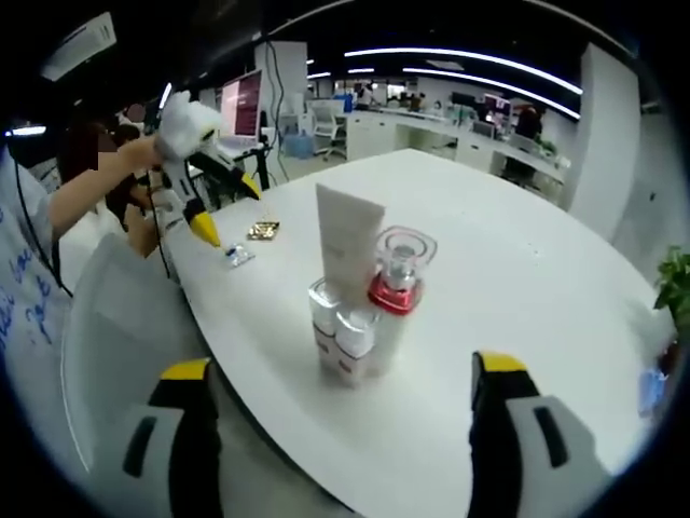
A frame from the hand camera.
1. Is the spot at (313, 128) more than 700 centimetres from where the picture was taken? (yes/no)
No
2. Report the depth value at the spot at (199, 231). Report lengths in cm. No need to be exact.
23
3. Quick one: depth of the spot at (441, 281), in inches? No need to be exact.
13
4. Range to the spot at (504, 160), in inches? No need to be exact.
78
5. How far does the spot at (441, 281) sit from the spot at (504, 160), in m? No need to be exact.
2.66
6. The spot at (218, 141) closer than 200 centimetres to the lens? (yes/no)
Yes
